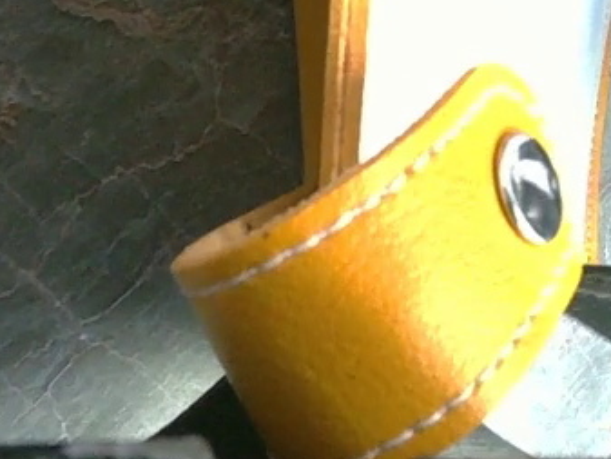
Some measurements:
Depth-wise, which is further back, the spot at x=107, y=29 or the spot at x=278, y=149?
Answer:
The spot at x=278, y=149
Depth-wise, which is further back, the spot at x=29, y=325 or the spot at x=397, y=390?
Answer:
The spot at x=29, y=325
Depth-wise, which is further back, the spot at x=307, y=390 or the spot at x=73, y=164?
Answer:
The spot at x=73, y=164
